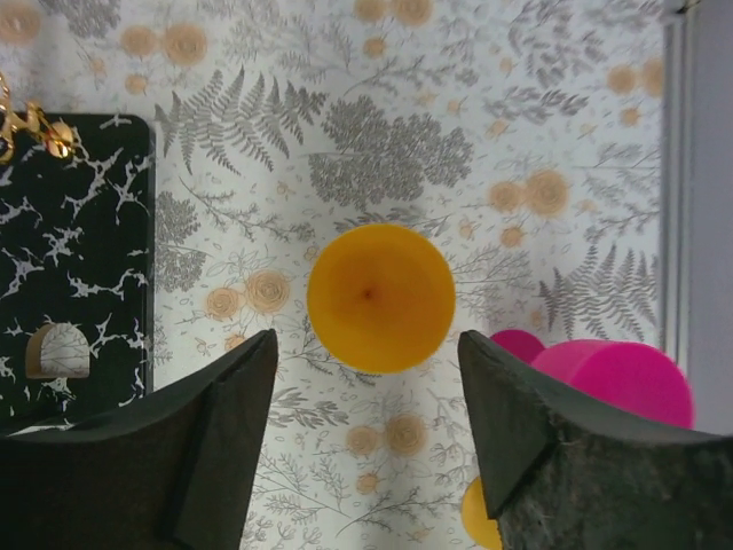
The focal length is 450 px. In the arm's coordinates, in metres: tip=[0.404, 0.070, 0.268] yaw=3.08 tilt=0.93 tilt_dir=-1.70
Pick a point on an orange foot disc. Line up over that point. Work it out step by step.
Orange foot disc: at (482, 529)
Spot straight below the gripper: (348, 315)
Offset right in the picture ~ 0.124 m
Offset up in the picture ~ -0.200 m
Picture right, in the arm's axes = (cos(yaw), sin(yaw)) = (cos(3.08), sin(3.08)) = (-0.998, 0.062)
Picture up, in the arm's axes = (-sin(yaw), cos(yaw)) = (-0.062, -0.998)
Move = offset right * picture right + offset up * picture up = 0.124 * (-0.998, 0.062) + (-0.200) * (-0.062, -0.998) = (-0.111, 0.207) m
Goal = tip + move = (0.404, 0.070) + (-0.111, 0.207) = (0.293, 0.277) m
Distance to move = sqrt((-0.111)**2 + 0.207**2) = 0.235 m
Lined up to begin with (within 0.02 m)? 0.235 >= 0.02, so no
